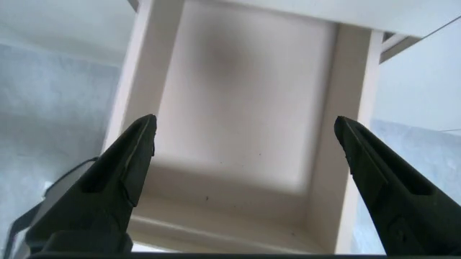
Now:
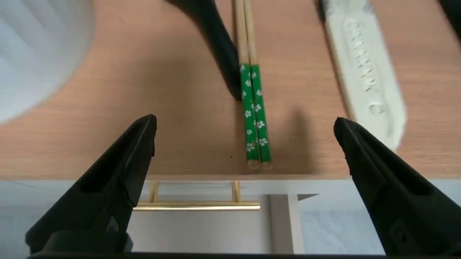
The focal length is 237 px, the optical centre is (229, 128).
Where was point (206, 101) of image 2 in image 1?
out of view
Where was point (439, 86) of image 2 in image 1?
out of view
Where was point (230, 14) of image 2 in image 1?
out of view
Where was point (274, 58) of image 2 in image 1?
out of view
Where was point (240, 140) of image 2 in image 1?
out of view
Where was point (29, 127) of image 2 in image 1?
out of view
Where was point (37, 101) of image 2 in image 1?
out of view
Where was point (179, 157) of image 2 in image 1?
out of view
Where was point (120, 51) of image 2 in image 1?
out of view
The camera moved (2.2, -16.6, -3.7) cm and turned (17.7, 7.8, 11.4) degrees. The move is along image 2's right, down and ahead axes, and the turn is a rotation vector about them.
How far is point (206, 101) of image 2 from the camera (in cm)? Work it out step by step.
Same point in image 1: out of view, so can't triangulate
Estimated depth ≈ 18.8 cm
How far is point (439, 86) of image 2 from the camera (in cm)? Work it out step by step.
Same point in image 1: out of view, so can't triangulate
Estimated depth ≈ 22.0 cm
